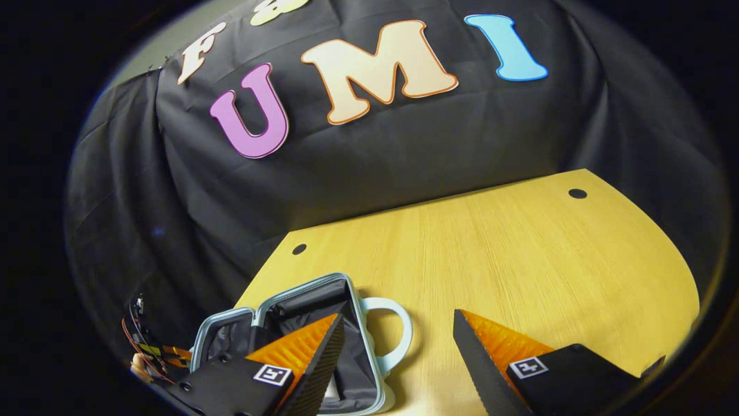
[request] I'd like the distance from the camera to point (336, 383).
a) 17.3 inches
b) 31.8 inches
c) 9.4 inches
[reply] c)
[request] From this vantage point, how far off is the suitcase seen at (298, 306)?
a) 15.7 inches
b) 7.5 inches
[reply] a)
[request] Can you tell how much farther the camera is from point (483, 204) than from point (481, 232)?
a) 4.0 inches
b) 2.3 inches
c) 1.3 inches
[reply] a)
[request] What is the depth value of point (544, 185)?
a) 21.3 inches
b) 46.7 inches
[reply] a)
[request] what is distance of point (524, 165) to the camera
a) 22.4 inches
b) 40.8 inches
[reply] a)
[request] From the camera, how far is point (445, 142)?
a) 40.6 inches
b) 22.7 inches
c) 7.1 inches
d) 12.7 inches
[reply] b)
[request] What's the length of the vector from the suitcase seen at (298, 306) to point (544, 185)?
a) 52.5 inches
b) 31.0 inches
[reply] b)
